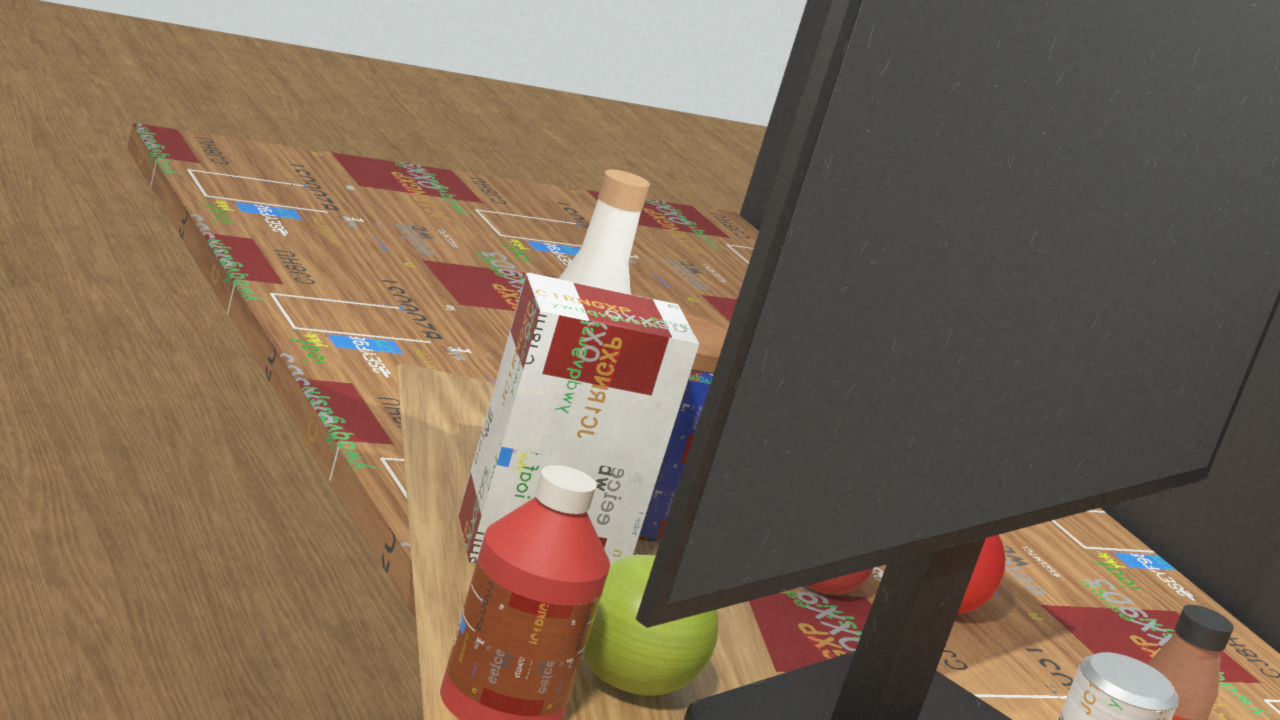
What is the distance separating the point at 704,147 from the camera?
6020mm

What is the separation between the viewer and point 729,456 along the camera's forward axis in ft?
3.058

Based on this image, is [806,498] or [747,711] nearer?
[806,498]

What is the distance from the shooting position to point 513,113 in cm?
575.1

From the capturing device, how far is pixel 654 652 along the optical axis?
3.793ft

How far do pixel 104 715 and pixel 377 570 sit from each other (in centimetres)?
60.8

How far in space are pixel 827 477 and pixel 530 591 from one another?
17.8 centimetres

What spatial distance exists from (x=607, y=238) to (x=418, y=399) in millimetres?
249

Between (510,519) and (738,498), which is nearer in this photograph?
(738,498)

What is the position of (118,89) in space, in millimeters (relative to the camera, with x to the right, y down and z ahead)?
(-1223, -634, 4883)

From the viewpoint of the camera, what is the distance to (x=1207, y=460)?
1362 mm

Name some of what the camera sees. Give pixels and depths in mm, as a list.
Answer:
- box (581, 405): 1265 mm

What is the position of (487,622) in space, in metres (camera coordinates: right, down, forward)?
(-0.080, 0.138, 1.096)

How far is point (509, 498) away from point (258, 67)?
4335 mm

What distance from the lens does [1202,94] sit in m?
1.122

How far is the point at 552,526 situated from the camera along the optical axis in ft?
3.567

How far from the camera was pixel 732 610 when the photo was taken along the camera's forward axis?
1336 millimetres
